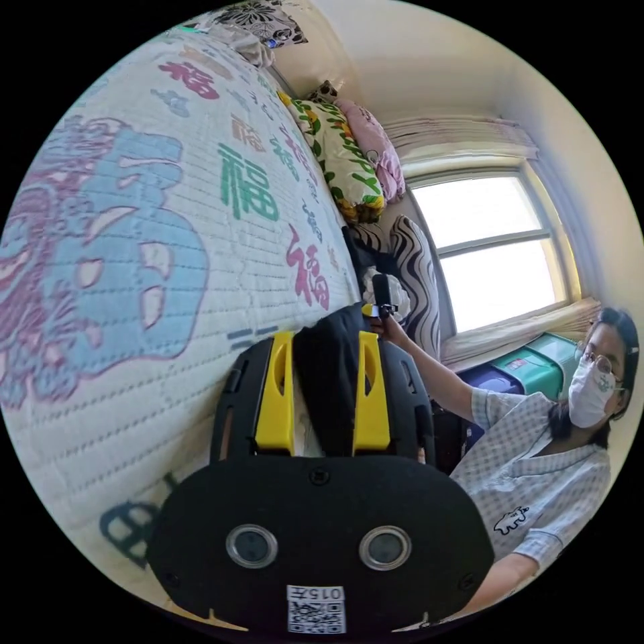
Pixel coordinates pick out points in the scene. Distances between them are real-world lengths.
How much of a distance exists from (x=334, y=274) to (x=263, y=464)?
374 millimetres

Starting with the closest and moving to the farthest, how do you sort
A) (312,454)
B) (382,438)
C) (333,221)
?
(382,438), (312,454), (333,221)

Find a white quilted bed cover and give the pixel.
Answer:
(168, 201)

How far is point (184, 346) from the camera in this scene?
82mm

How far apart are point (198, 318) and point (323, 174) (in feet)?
3.38

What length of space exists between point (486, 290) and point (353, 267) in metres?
1.42

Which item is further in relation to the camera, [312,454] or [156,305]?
[312,454]

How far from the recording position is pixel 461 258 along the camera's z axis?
132.5 centimetres

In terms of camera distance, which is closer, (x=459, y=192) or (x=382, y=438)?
(x=382, y=438)

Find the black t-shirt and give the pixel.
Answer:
(329, 389)

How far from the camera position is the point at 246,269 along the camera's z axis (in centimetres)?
14.0

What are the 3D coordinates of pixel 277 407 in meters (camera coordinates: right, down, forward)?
(-0.020, 0.033, 0.075)

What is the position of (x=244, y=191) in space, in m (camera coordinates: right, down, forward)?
(-0.081, -0.140, 0.152)

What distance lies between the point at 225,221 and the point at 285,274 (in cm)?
8.5

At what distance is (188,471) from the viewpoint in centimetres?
6.1

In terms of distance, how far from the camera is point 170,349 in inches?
2.90

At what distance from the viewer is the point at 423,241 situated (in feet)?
3.20

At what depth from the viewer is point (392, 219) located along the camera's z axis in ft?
3.90

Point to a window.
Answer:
[496, 248]

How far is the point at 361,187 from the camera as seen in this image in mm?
777
